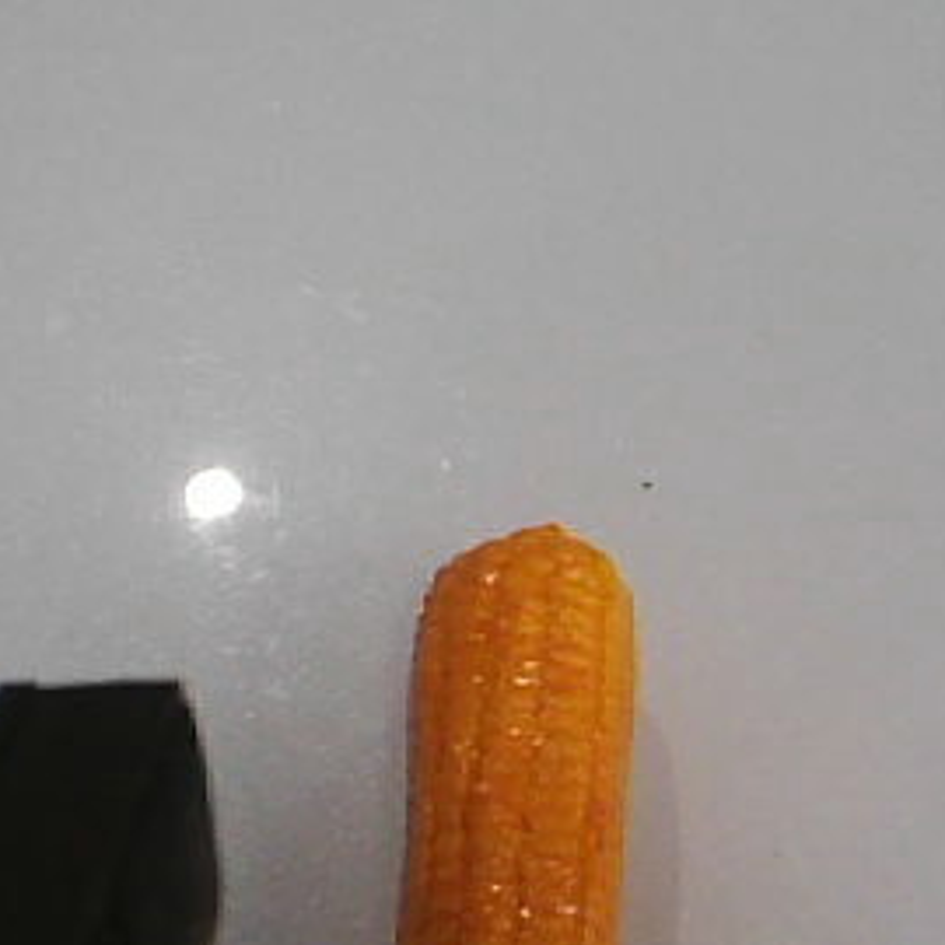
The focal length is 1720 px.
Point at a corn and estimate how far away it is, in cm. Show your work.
Position in the image: (519, 764)
Edges: (407, 869), (620, 881)
Apparent size = √((620 − 407)² + (881 − 869)²) = 213 px
True size ≈ 3.8 cm
Distance = focal length × true size / apparent size = 1720 × 3.8 / 213 = 30.7 cm
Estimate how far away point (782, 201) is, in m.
0.44
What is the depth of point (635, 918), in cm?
33.7
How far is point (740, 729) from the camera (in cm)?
36.0
